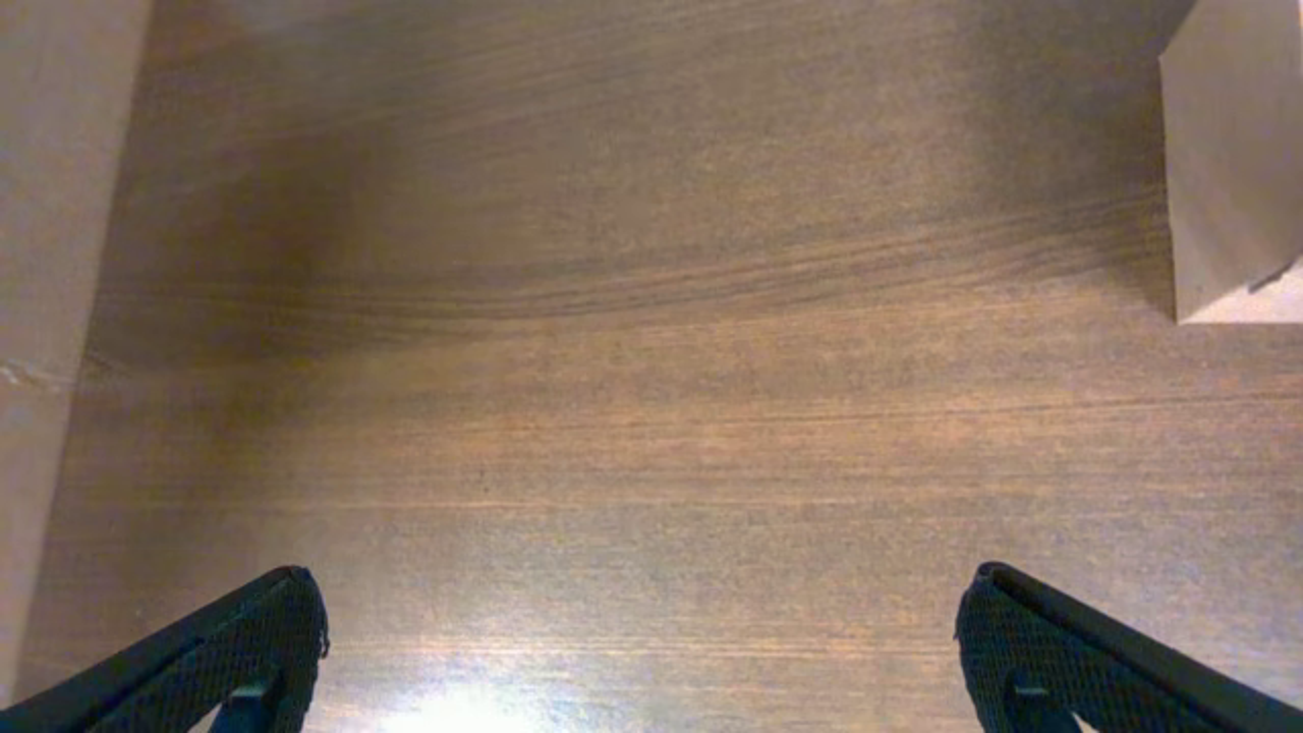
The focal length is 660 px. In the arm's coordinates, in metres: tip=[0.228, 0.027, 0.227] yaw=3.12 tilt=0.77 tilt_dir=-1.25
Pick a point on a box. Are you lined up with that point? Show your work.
Box: pixel (1232, 165)
Spot straight below the gripper: (802, 561)
Offset right in the picture: about 0.170 m
Offset up in the picture: about 0.144 m
Picture right, in the arm's axes = (cos(yaw), sin(yaw)) = (cos(3.12), sin(3.12)) = (-1.000, 0.022)
Picture up, in the arm's axes = (-sin(yaw), cos(yaw)) = (-0.022, -1.000)
Move = offset right * picture right + offset up * picture up = 0.170 * (-1.000, 0.022) + 0.144 * (-0.022, -1.000) = (-0.173, -0.140) m
New position = tip + move = (0.228, 0.027) + (-0.173, -0.140) = (0.055, -0.113) m
Length of the move = sqrt((-0.173)^2 + (-0.140)^2) = 0.223 m
Lined up (within 0.02 m)? 0.223 >= 0.02, so no
